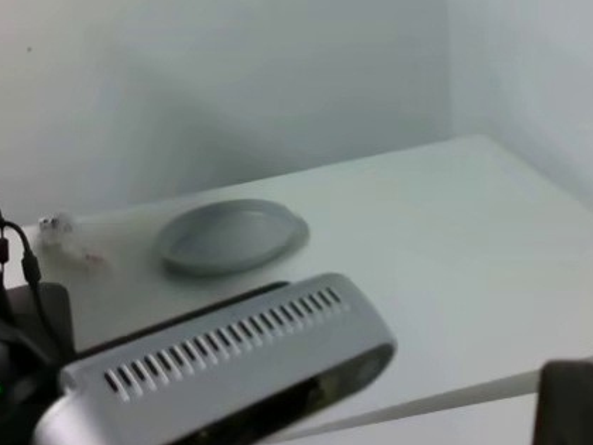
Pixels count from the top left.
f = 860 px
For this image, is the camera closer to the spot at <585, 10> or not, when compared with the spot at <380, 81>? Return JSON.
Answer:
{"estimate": true}
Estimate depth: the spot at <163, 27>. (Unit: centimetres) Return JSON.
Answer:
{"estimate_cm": 116.0}
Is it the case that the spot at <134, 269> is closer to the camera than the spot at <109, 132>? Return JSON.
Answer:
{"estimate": true}
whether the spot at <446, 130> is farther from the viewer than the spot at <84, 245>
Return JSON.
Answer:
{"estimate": true}
